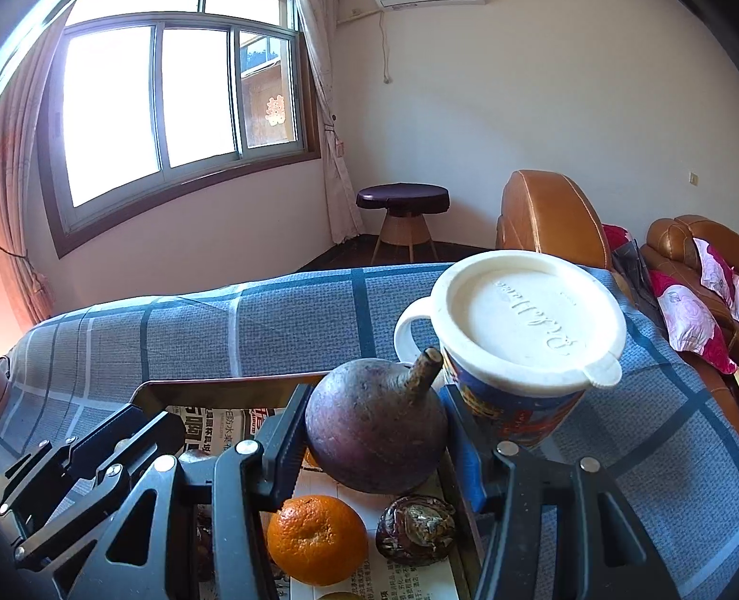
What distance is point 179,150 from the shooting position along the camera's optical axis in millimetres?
1114

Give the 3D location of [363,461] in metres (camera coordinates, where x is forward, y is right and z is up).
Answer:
(0.076, -0.002, -0.046)

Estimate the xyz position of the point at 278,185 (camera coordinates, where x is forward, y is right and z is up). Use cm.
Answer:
(171.0, -57.7, 73.6)

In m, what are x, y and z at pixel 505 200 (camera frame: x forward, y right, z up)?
(1.507, 0.785, 0.590)

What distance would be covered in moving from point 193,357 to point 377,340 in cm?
15.4

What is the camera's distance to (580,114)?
1.329 m

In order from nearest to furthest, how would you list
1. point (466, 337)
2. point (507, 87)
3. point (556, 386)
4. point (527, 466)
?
point (527, 466), point (556, 386), point (466, 337), point (507, 87)

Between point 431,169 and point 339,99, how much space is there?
3.175 feet

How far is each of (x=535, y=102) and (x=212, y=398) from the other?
2309 mm

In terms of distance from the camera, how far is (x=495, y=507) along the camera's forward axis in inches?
2.29

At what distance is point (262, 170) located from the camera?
1.551 metres

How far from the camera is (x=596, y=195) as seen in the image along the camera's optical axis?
156.5 centimetres

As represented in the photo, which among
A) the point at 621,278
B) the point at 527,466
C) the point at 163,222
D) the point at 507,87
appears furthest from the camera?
the point at 507,87

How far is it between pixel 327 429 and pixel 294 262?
1982 millimetres

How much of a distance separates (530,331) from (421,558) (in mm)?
116

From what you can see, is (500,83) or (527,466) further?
(500,83)

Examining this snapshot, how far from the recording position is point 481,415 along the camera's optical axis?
122mm

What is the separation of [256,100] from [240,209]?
0.788m

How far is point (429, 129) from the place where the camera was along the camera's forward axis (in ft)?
6.203

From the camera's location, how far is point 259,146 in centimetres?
155.6

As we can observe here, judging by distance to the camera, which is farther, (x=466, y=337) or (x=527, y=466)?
(x=466, y=337)

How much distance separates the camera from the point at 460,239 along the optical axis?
7.357 ft
